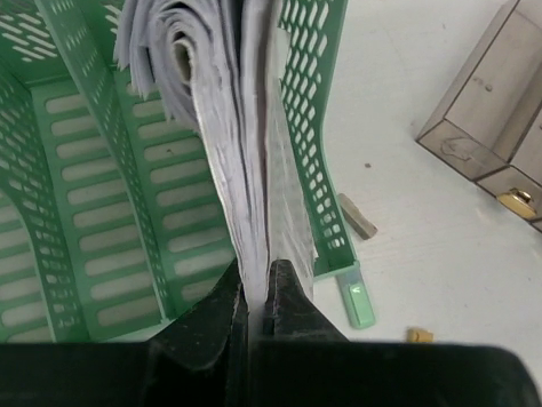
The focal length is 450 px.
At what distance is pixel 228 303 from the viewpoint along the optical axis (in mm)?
100

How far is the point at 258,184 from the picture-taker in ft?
0.38

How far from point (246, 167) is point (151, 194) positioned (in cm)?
34.7

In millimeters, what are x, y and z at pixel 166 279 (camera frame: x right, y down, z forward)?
(-100, 73, 430)

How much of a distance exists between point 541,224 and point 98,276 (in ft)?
1.51

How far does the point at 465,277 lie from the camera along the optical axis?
18.50 inches

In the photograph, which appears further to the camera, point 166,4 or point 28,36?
point 28,36

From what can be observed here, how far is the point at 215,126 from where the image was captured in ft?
0.37

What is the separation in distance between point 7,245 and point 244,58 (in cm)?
40.0

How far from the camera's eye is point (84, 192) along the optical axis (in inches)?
17.22

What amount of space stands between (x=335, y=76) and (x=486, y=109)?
0.18 metres

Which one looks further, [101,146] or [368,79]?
[368,79]

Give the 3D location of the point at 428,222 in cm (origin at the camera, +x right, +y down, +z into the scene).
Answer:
(16.9, 2.0, 47.7)

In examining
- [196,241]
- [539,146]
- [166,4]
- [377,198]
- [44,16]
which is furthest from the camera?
[539,146]

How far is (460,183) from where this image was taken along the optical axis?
19.30 inches

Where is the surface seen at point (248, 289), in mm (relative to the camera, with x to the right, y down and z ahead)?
(-5, 21, 110)

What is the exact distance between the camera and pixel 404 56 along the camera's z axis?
0.51m

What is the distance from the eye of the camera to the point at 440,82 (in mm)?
512

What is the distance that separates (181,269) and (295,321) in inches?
14.12

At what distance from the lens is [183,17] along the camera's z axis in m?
0.11

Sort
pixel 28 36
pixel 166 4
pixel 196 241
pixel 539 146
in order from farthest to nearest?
pixel 539 146
pixel 196 241
pixel 28 36
pixel 166 4

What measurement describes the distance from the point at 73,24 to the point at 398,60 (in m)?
0.35

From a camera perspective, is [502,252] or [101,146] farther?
[502,252]
